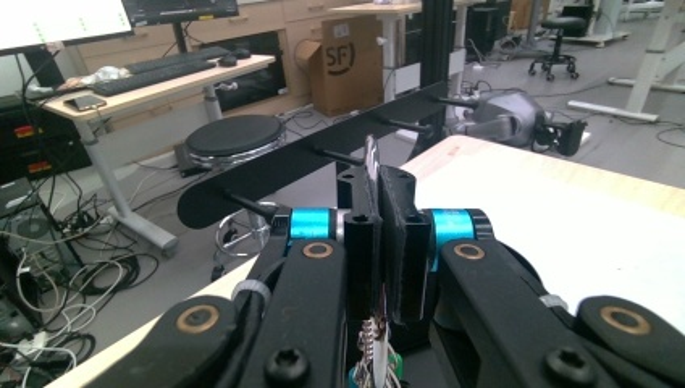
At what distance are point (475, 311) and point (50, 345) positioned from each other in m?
1.496

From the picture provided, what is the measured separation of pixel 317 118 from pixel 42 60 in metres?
1.632

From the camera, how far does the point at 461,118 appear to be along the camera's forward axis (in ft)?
7.003

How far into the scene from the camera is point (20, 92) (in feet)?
6.894

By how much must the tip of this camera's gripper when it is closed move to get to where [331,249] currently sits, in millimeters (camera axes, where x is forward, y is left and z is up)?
(-40, 12, -4)

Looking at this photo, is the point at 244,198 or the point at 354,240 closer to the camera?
the point at 354,240

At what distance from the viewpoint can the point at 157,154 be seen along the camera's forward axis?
2.283m

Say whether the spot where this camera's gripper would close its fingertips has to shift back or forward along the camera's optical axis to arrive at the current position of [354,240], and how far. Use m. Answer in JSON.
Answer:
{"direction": "back", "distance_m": 0.029}

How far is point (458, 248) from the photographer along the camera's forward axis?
0.245ft

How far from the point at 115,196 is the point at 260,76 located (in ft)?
5.029

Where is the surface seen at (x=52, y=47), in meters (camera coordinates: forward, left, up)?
(1.214, 1.013, 0.510)

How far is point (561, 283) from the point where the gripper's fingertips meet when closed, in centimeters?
32.4

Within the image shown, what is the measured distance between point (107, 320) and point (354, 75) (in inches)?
82.01

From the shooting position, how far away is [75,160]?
83.37 inches

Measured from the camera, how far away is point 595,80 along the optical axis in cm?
279.1

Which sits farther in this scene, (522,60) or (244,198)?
(522,60)

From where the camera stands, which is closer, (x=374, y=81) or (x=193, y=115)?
(x=193, y=115)

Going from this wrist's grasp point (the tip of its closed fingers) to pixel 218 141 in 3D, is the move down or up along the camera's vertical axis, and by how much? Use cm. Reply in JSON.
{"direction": "up", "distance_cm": 16.5}

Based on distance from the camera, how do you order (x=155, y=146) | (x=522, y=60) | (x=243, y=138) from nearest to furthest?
(x=243, y=138) < (x=155, y=146) < (x=522, y=60)

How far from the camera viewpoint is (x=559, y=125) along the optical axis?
170.1 cm

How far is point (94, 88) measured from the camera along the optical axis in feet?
3.926

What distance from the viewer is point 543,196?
477mm

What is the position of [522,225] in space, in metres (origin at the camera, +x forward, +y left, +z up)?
(0.428, -0.220, -0.039)

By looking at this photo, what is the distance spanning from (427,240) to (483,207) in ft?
1.377

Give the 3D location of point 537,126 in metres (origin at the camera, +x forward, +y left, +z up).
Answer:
(1.790, -0.997, 0.344)

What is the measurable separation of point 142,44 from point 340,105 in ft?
4.257

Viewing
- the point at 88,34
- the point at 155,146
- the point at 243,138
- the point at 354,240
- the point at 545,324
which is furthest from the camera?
the point at 155,146
